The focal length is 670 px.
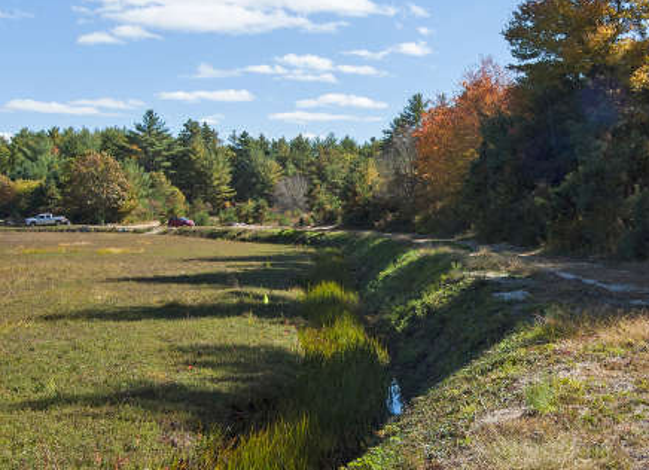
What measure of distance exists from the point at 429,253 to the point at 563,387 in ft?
59.4

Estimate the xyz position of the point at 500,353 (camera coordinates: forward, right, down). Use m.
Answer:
(10.49, 2.85, 1.91)

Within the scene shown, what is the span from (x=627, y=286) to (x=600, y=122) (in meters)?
15.9

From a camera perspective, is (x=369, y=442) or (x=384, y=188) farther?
(x=384, y=188)

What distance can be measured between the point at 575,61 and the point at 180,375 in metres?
26.5

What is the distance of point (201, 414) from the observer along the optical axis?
36.3 feet

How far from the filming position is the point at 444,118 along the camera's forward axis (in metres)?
52.1

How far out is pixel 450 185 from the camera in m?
49.5

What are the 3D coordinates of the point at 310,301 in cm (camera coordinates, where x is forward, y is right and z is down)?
(2367, -42, 232)

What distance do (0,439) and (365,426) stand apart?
5.12 m

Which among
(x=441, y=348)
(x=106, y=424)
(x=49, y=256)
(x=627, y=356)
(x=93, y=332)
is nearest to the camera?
(x=627, y=356)

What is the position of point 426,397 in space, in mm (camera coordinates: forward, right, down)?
(10105, 1577, 2494)

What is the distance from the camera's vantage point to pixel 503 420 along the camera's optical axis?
709 centimetres

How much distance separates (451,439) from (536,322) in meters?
4.89

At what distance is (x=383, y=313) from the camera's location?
21.6 metres

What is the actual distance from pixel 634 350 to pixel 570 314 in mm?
2591

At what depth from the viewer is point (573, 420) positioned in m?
6.43

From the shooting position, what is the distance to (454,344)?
13.6 metres

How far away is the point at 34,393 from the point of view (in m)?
11.6

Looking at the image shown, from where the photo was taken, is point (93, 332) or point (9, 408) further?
point (93, 332)

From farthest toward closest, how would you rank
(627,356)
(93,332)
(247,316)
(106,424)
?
1. (247,316)
2. (93,332)
3. (106,424)
4. (627,356)

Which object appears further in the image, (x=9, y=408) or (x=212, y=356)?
(x=212, y=356)

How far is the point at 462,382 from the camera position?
9.88m
